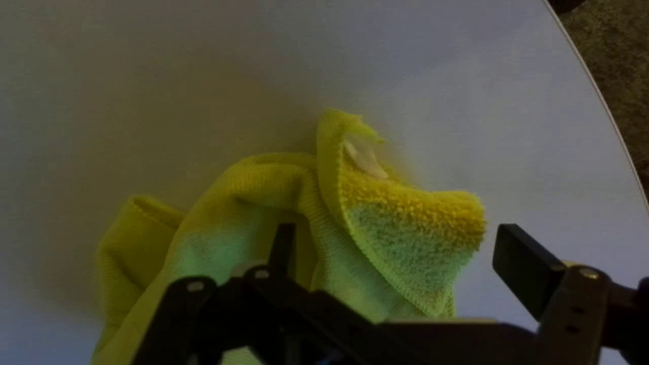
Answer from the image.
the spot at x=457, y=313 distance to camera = 25 cm.
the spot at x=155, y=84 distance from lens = 18 cm.
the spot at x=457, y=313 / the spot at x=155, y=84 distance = 23 cm.
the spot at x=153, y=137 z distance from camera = 19 cm.
